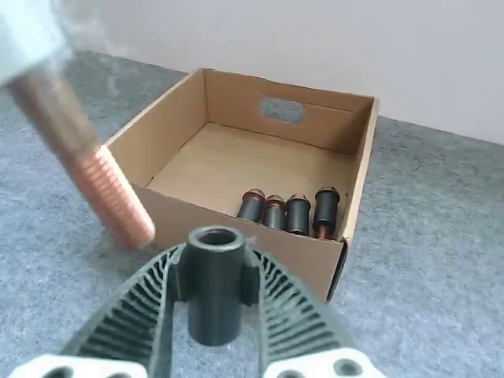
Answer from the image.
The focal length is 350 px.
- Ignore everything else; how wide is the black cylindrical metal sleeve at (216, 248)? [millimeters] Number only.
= 16
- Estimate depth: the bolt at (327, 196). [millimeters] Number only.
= 287
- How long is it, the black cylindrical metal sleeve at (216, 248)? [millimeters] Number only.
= 39
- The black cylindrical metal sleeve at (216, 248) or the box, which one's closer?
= black cylindrical metal sleeve
